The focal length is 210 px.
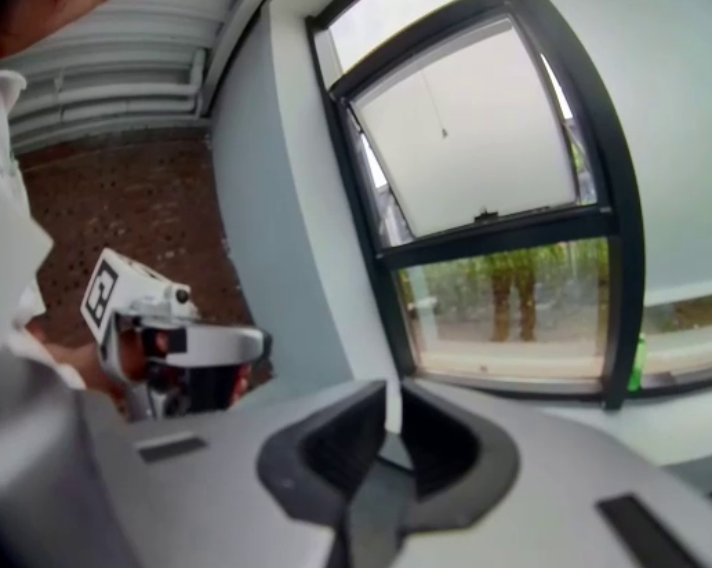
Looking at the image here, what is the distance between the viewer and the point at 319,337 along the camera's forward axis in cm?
89.0

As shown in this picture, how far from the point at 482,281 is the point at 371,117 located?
0.94 m

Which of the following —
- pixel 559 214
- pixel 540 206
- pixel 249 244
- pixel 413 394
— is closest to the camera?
pixel 413 394

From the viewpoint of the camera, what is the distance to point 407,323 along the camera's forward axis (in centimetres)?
103.0

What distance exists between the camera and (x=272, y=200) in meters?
0.85

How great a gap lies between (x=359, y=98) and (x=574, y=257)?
1155 millimetres

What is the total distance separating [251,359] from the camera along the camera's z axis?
0.484ft

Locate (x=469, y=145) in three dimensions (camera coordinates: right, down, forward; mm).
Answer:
(456, -583, 679)

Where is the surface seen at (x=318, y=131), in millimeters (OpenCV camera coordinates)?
(-183, -657, 784)

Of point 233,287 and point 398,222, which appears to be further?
point 233,287

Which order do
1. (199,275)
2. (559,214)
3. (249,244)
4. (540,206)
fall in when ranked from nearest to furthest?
1. (559,214)
2. (540,206)
3. (249,244)
4. (199,275)

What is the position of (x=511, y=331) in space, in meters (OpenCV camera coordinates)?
(0.709, 0.228, 0.786)

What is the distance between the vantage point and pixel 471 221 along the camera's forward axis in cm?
87.0

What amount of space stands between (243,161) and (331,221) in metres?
0.70

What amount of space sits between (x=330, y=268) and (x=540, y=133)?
974 millimetres

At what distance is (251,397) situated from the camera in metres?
1.54

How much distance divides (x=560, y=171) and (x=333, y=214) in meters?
0.94

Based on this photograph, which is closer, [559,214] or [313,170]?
[559,214]

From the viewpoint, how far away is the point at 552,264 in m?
0.57

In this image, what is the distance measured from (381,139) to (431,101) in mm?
300

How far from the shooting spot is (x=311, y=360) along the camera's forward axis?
1.05 meters

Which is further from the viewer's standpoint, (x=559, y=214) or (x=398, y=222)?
(x=398, y=222)

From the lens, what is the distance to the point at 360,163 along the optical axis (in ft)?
2.80
